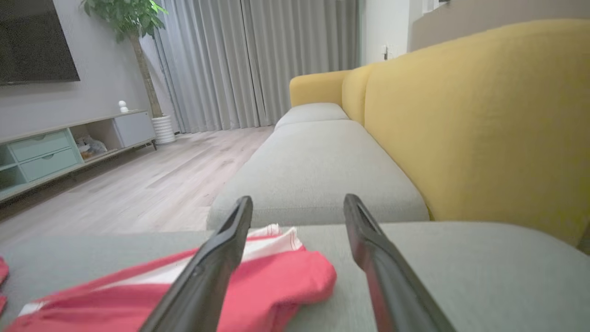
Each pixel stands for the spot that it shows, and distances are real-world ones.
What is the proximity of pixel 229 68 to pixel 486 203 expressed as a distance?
3642 millimetres

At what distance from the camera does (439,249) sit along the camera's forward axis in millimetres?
316

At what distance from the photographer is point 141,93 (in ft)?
9.926

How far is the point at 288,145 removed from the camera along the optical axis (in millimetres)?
919

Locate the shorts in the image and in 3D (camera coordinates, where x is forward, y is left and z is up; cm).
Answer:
[276, 281], at (24.8, 2.0, -10.6)

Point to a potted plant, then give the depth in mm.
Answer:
[133, 19], 2517 mm

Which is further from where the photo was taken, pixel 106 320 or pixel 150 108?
pixel 150 108

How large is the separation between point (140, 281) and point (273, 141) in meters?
0.876

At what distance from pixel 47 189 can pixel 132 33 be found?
2002 millimetres

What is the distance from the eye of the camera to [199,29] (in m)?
3.168

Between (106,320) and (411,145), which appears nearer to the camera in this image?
(106,320)

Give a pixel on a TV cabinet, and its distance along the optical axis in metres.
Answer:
(69, 147), 1.805 metres

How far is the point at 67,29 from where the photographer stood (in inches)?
81.41

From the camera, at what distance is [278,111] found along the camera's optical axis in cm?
352.8

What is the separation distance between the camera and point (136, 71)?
2954 millimetres

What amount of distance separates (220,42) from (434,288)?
3.865m

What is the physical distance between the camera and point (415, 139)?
64.3 cm

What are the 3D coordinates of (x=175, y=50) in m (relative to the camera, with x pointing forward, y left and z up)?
(3.299, 1.764, 1.985)

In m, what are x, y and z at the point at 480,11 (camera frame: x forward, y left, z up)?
(0.787, -0.676, 0.632)

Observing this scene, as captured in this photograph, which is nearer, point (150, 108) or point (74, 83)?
point (74, 83)
